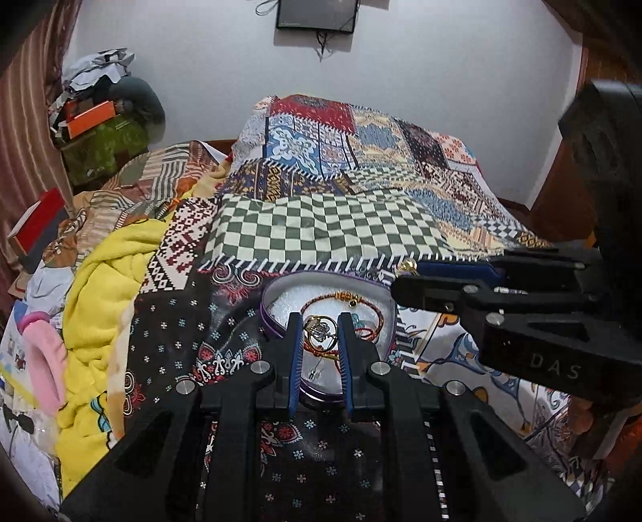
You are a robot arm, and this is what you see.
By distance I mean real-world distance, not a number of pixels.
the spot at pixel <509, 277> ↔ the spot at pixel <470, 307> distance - 2 inches
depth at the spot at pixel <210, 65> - 37 inches
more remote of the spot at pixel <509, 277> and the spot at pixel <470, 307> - the spot at pixel <509, 277>
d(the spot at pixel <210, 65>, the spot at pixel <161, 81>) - 13 inches
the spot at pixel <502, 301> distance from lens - 3 inches
